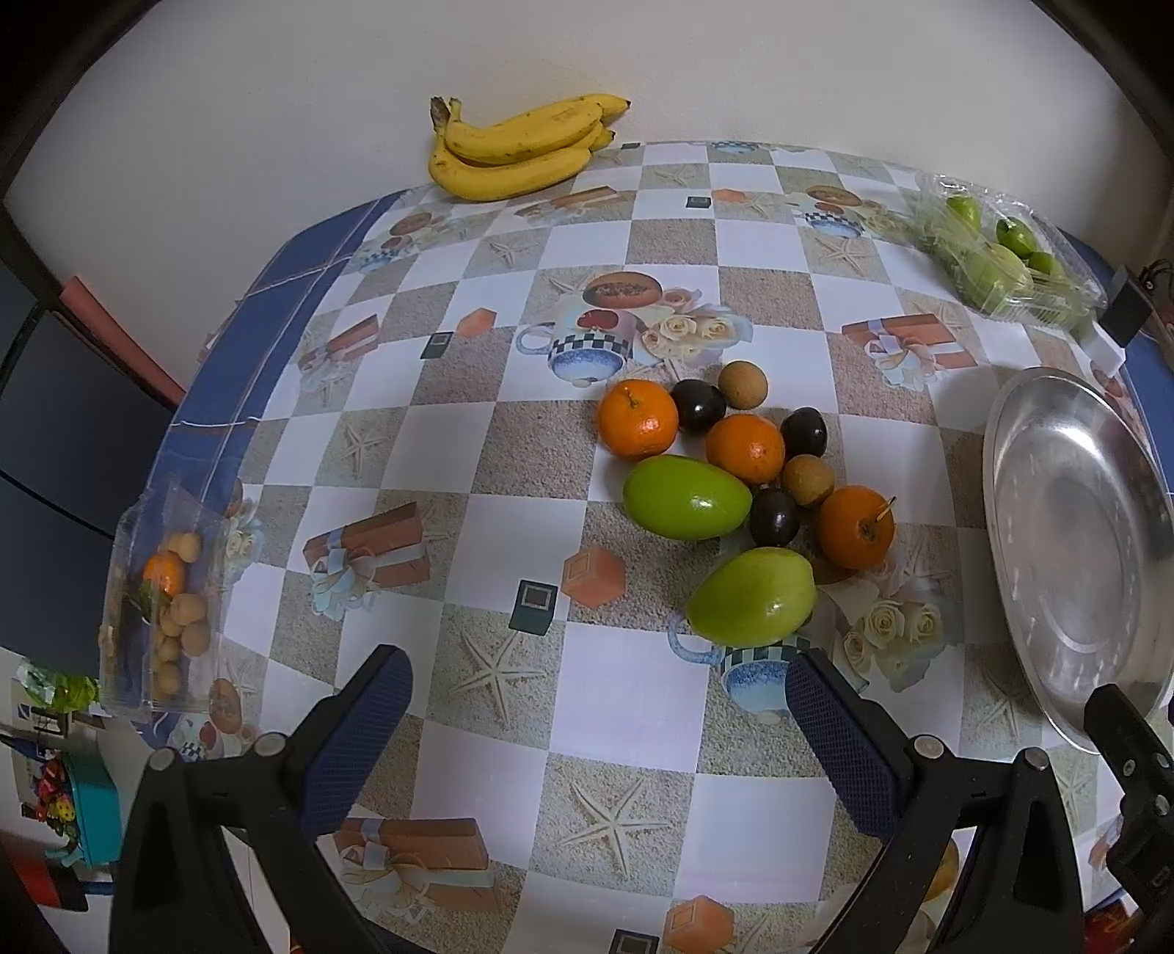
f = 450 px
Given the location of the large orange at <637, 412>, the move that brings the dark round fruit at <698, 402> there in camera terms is 3.1 centimetres left, 0.8 centimetres down and 1.0 centimetres back.
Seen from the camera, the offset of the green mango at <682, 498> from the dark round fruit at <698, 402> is 1.5 centimetres left, 4.8 centimetres down and 2.8 centimetres back.
